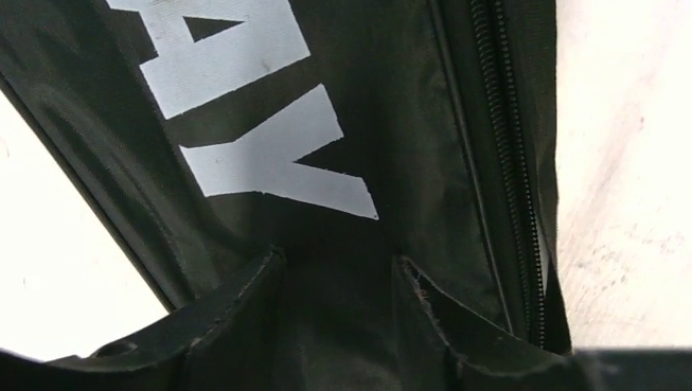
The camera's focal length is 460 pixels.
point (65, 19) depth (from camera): 5.1 in
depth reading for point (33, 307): 6.3 in
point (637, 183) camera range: 5.6 in
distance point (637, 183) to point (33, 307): 8.1 in
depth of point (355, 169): 5.3 in
